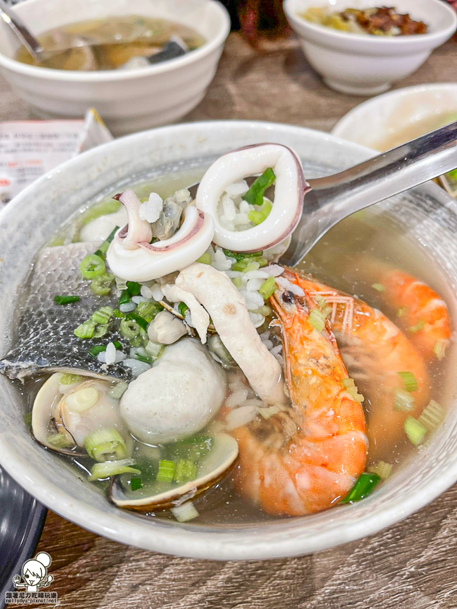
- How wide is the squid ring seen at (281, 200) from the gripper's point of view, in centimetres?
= 4
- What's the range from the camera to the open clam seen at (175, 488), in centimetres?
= 17
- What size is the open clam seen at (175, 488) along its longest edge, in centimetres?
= 4
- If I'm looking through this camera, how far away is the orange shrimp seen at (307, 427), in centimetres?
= 19
